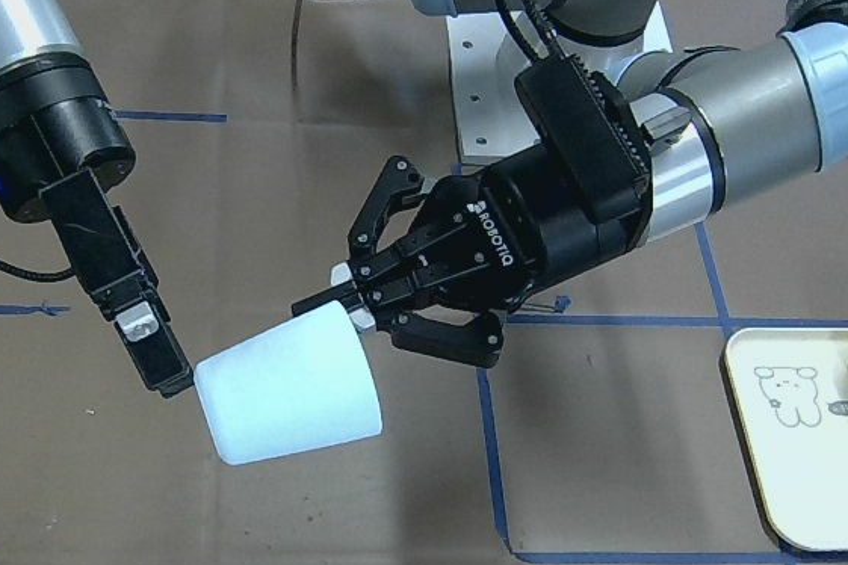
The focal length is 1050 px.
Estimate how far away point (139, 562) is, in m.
0.845
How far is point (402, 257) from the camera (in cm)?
56.2
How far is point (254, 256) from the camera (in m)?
1.000
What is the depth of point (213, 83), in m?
1.108
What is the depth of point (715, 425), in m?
0.940
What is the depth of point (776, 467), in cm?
91.4
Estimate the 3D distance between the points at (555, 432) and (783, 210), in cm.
37.4
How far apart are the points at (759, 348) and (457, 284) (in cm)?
54.0
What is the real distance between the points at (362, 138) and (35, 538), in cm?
53.1
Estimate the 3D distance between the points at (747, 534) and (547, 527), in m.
0.168
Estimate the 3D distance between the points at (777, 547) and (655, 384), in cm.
17.5
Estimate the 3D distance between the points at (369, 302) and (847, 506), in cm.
56.8
